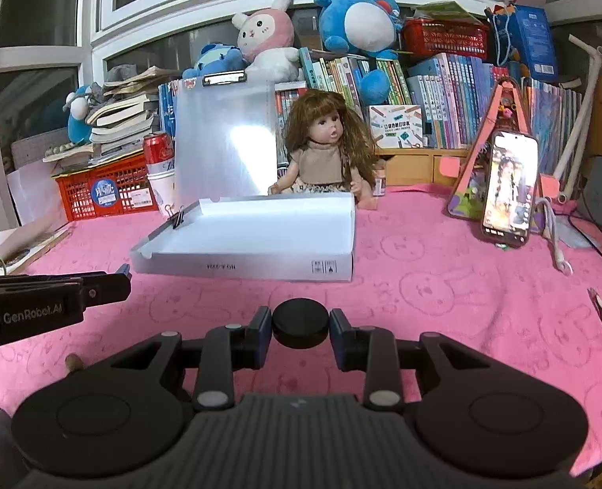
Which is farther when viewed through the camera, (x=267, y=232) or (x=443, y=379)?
(x=267, y=232)

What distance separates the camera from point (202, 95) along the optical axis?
569mm

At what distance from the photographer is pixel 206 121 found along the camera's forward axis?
58.1 centimetres

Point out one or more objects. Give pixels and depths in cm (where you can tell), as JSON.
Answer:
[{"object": "white box", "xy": [256, 240], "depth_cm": 43.4}, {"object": "pen", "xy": [600, 308]}, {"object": "round black lid", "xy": [300, 322], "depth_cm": 12.5}]

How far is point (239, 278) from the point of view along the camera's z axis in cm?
34.1

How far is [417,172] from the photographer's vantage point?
0.602 metres

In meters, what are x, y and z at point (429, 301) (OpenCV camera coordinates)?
(0.131, 0.058, 0.277)

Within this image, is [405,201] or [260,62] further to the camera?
[260,62]

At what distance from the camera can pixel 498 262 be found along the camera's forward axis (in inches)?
12.65

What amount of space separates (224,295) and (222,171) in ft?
1.166

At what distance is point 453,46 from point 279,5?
45.4cm

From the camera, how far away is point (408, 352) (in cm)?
8.6

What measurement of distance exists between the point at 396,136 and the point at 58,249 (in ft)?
2.594

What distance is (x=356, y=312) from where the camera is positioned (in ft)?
0.908

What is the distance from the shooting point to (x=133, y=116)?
1.846 ft

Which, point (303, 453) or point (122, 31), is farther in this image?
point (122, 31)

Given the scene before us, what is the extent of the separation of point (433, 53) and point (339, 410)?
74.1 cm

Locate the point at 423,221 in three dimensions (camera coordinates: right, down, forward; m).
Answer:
(0.202, -0.039, 0.458)
